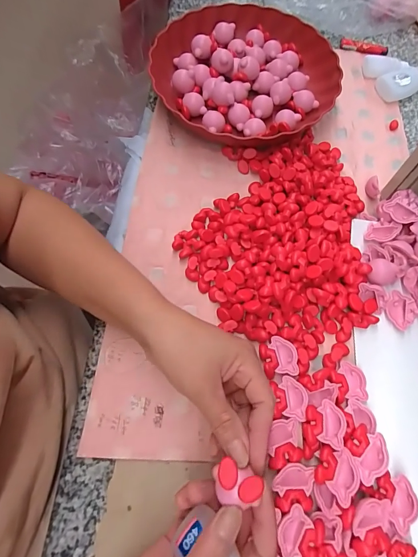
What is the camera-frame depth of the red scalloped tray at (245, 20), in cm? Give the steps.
Edges: (148, 73), (342, 73)
Real size parallel to the image plane ≈ 26.4 cm
Size in the image = 342 − 148 = 194 px
Focal length ≈ 330 px
Distance from the camera = focal length × real size / size in the image = 330 × 26.4 / 194 = 44.9 cm
